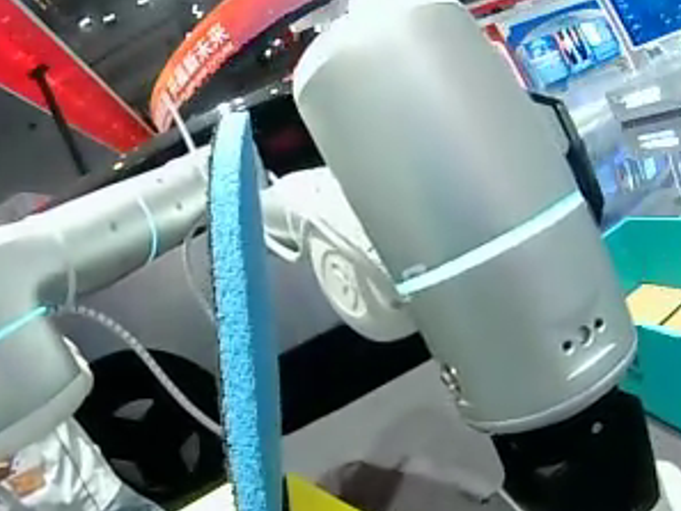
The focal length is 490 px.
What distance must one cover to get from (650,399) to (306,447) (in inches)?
25.83

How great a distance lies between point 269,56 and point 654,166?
4896 mm

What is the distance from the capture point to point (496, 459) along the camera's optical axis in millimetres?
618

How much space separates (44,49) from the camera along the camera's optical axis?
489.9 centimetres

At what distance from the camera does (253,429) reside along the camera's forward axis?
0.268 feet

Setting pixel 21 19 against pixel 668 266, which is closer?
pixel 668 266

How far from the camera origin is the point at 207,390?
8.369 ft

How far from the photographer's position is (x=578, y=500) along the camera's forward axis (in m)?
0.182

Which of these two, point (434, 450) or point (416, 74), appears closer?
point (416, 74)

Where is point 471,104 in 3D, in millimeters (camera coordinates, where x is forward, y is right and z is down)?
(181, 52, -60)

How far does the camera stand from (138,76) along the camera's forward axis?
6080 millimetres

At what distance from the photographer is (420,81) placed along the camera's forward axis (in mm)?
182

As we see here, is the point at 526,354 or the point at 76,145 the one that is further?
the point at 76,145

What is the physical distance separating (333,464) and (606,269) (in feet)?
2.425

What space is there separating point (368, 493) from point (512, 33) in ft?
23.783

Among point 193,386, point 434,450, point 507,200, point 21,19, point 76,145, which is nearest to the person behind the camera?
point 507,200

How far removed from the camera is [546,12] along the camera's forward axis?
615.9 cm

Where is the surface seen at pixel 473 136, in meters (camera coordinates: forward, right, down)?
(0.179, 0.052, -0.046)

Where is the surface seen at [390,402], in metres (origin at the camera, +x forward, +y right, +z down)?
(0.949, 0.106, 0.292)

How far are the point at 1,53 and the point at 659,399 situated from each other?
647.2 cm

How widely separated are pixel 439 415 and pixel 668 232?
52.9 cm

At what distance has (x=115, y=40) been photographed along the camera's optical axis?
562.8 centimetres

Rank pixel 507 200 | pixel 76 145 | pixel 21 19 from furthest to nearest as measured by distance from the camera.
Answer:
pixel 76 145 > pixel 21 19 > pixel 507 200
